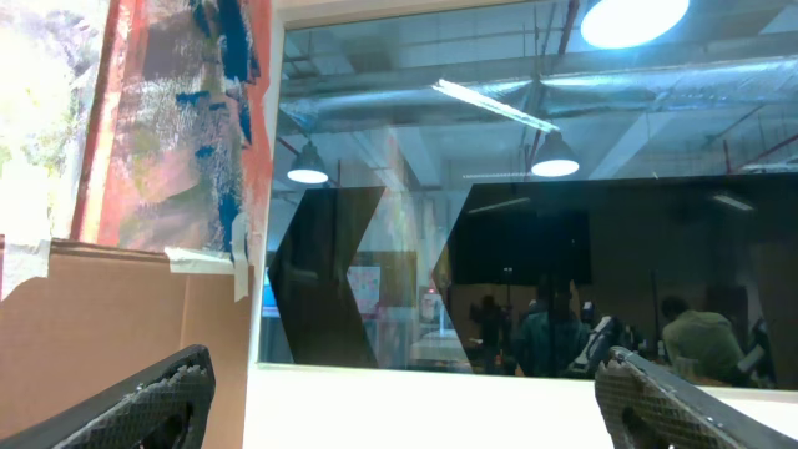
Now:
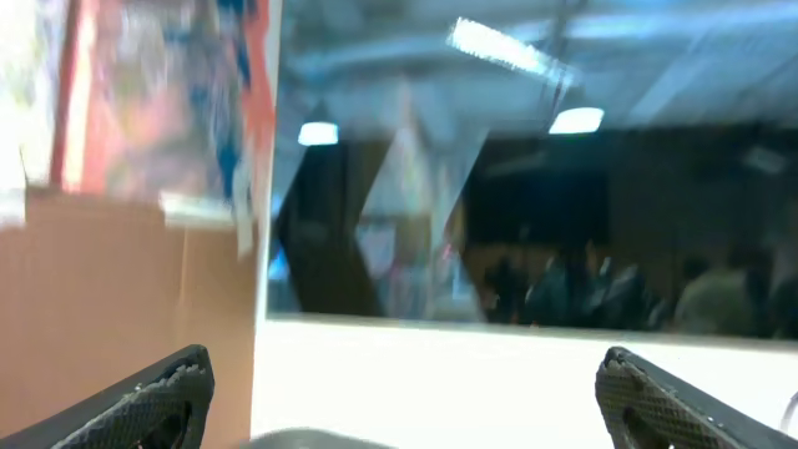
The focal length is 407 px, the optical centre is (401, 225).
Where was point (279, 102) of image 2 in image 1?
[276, 156]
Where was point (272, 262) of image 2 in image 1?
[265, 304]
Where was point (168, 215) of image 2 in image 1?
[173, 263]
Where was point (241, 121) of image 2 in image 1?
[242, 171]
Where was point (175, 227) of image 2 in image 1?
[178, 275]
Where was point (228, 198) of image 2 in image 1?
[228, 246]
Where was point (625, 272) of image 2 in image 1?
[607, 311]
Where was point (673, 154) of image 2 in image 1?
[648, 197]
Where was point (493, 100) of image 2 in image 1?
[478, 149]
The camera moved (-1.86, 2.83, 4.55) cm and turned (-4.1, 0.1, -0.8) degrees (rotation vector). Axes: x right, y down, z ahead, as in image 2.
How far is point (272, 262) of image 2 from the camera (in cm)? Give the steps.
Match in image 1: (265, 304)
Lens distortion: small
With the camera's turn undone = (265, 304) rotated by (4.1, -0.1, 0.8) degrees = (265, 272)
Disparity in y = 272 - 262 = 10 px
Pixels from centre = 272 - 225 = 47 px
Depth = (focal length * move down - pixels from centre * move ahead) / disparity = (407 * 2.83 - 47 * 4.55) / 10 = (1151.81 - 213.85) / 10 = 937.96 / 10 = 93.8 cm
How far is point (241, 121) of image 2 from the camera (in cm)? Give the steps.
Match in image 1: (242, 171)
Lens distortion: small
With the camera's turn undone = (242, 171) rotated by (4.1, -0.1, 0.8) degrees = (240, 139)
Disparity in y = 139 - 121 = 18 px
Pixels from centre = 139 - 225 = -86 px
Depth = (focal length * move down - pixels from centre * move ahead) / disparity = (407 * 2.83 - (-86) * 4.55) / 18 = (1151.81 - (-391.3)) / 18 = 1543.11 / 18 = 85.7 cm
